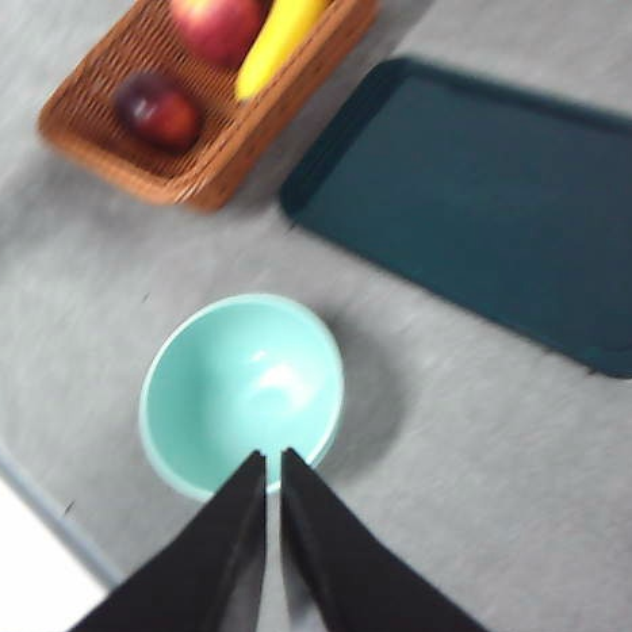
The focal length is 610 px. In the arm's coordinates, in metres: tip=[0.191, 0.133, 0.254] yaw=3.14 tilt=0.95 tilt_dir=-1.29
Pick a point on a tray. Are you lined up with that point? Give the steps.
Tray: pixel (505, 203)
Going straight down, the gripper lands at: (433, 599)
Error right in the image ≈ 0.075 m
Error up in the image ≈ 0.228 m
Image right, in the arm's axes = (cos(yaw), sin(yaw)) = (cos(3.14), sin(3.14)) = (-1.000, 0.002)
Image up, in the arm's axes = (-sin(yaw), cos(yaw)) = (-0.002, -1.000)
Move = error right × image right + error up × image up = 0.075 × (-1.000, 0.002) + 0.228 × (-0.002, -1.000) = (-0.075, -0.228) m
New position = tip + move = (0.191, 0.133) + (-0.075, -0.228) = (0.116, -0.095) m
Length of the move = √((-0.075)² + (-0.228)²) = 0.240 m
Lined up (within 0.02 m)? 0.240 ≥ 0.02, so no
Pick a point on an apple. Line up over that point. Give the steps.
Apple: pixel (219, 29)
Going straight down, the gripper lands at: (433, 599)
Error right in the image ≈ -0.106 m
Error up in the image ≈ 0.410 m
Image right, in the arm's axes = (cos(yaw), sin(yaw)) = (cos(3.14), sin(3.14)) = (-1.000, 0.002)
Image up, in the arm's axes = (-sin(yaw), cos(yaw)) = (-0.002, -1.000)
Move = error right × image right + error up × image up = -0.106 × (-1.000, 0.002) + 0.410 × (-0.002, -1.000) = (0.105, -0.410) m
New position = tip + move = (0.191, 0.133) + (0.105, -0.410) = (0.296, -0.277) m
Length of the move = √(0.105² + (-0.410)²) = 0.423 m
Lined up already (within 0.02 m)? 0.423 ≥ 0.02, so no
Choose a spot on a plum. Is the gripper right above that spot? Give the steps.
Plum: pixel (160, 111)
Going straight down, the gripper lands at: (433, 599)
Error right in the image ≈ -0.158 m
Error up in the image ≈ 0.346 m
Image right, in the arm's axes = (cos(yaw), sin(yaw)) = (cos(3.14), sin(3.14)) = (-1.000, 0.002)
Image up, in the arm's axes = (-sin(yaw), cos(yaw)) = (-0.002, -1.000)
Move = error right × image right + error up × image up = -0.158 × (-1.000, 0.002) + 0.346 × (-0.002, -1.000) = (0.157, -0.346) m
New position = tip + move = (0.191, 0.133) + (0.157, -0.346) = (0.348, -0.213) m
Length of the move = √(0.157² + (-0.346)²) = 0.380 m
Lined up (within 0.02 m)? 0.380 ≥ 0.02, so no
